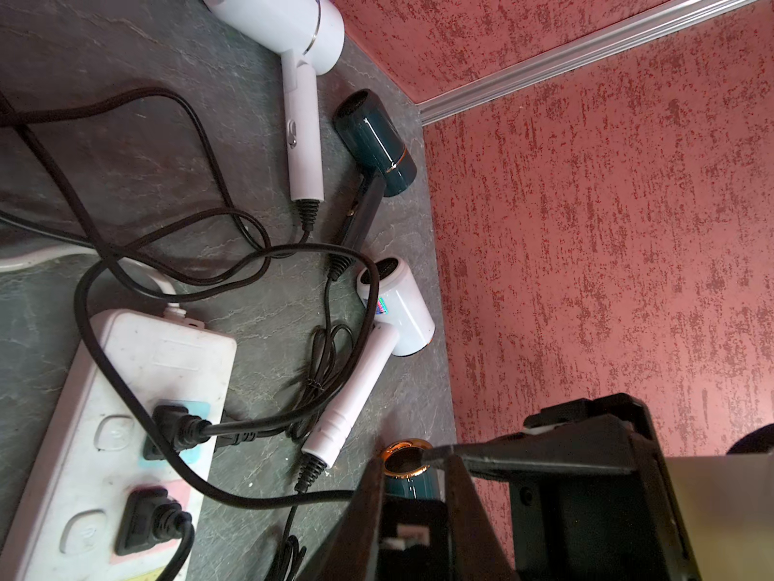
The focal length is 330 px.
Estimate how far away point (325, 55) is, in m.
0.335
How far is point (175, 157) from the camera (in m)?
0.243
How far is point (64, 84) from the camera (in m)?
0.191
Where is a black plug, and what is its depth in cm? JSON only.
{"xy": [154, 521], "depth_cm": 16.5}
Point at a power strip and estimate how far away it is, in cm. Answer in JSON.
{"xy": [173, 359], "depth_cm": 20.1}
